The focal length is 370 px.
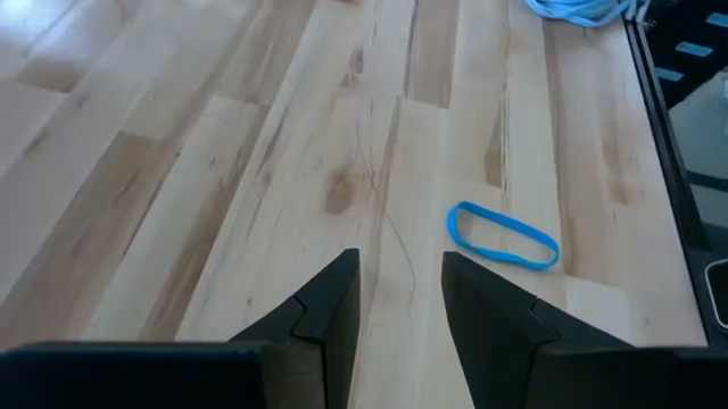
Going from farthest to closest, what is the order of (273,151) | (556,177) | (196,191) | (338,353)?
1. (556,177)
2. (273,151)
3. (196,191)
4. (338,353)

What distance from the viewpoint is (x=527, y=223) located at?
0.26 meters

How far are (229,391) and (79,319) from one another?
206 millimetres

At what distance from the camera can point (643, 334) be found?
0.23 metres

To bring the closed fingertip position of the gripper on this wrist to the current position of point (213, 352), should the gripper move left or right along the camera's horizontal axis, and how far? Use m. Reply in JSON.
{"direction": "left", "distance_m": 0.025}

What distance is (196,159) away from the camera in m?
0.24

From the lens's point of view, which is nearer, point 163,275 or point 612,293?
point 163,275

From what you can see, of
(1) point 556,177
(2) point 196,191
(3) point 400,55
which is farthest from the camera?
(3) point 400,55

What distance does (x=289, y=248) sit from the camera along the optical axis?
0.22 metres

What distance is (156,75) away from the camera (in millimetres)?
268

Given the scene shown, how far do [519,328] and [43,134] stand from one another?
29.6 cm

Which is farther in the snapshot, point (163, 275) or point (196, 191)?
point (196, 191)

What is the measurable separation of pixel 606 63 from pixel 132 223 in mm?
429

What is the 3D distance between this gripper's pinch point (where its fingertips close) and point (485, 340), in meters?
0.04

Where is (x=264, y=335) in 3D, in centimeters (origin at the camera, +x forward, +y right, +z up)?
(6.0, -1.7, -2.1)

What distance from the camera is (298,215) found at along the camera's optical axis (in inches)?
9.19

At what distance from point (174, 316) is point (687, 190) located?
37.9 centimetres

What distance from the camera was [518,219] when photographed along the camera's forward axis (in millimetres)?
256

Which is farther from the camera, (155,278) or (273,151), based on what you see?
(273,151)

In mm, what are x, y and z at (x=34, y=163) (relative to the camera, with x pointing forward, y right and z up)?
(223, -203, 27)

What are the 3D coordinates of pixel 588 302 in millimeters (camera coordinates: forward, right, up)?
(235, 143, -61)

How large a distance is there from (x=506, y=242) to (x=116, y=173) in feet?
0.84

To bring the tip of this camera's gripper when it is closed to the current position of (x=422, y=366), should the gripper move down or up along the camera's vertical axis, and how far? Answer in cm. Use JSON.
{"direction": "down", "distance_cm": 6.8}

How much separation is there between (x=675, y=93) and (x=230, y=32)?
655mm

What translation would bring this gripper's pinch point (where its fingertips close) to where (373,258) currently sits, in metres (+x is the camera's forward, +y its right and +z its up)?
(0.118, -0.006, -0.012)

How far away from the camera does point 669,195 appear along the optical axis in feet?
0.95

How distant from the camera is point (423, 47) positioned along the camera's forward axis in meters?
0.33
